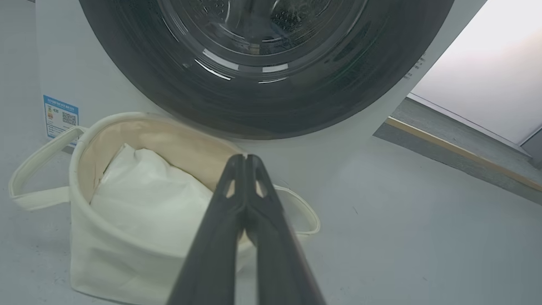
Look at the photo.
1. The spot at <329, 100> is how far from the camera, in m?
Approximately 0.434 m.
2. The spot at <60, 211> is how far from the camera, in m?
Approximately 0.492 m.
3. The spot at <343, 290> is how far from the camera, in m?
Approximately 0.653 m.
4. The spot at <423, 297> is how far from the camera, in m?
Approximately 0.740 m.
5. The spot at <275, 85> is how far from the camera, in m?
Approximately 0.449 m.
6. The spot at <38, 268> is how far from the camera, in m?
Approximately 0.421 m.
